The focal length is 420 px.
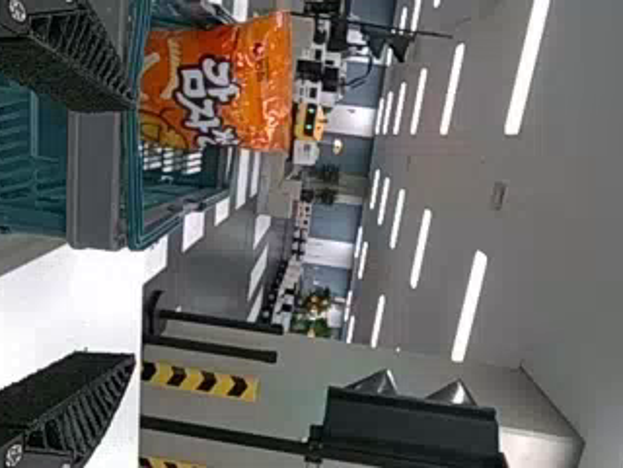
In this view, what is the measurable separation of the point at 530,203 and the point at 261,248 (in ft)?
16.82

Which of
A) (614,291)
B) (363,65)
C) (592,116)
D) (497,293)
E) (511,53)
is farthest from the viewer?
(363,65)

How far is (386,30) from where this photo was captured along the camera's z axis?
19.498ft

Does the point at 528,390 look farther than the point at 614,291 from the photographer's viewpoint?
Yes

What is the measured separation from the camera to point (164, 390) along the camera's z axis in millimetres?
2548

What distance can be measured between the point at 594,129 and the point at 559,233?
711 millimetres

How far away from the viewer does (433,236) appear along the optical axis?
6035mm

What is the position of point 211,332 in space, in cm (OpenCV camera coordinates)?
(-75.1, 73.6, 312.8)

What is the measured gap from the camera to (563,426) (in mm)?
2562

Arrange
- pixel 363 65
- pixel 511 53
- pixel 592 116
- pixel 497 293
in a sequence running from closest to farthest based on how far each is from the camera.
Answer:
1. pixel 592 116
2. pixel 497 293
3. pixel 511 53
4. pixel 363 65

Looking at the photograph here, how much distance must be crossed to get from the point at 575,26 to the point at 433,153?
11.540ft

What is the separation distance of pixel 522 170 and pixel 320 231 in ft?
27.89

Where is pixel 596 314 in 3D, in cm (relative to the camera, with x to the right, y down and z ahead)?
(165.4, 47.1, 251.4)

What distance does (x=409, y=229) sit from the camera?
743.8 centimetres

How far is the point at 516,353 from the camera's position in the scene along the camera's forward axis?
332.8cm

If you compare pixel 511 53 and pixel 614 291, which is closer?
pixel 614 291

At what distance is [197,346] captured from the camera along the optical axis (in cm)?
246.1

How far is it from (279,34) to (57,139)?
0.24 meters

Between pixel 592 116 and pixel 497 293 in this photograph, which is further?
pixel 497 293

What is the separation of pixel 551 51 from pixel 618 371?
253.0 cm

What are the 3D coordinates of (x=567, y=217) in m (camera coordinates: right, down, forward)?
(1.739, -0.113, 2.937)

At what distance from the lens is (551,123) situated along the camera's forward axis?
3.32 metres

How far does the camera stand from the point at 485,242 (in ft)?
13.90
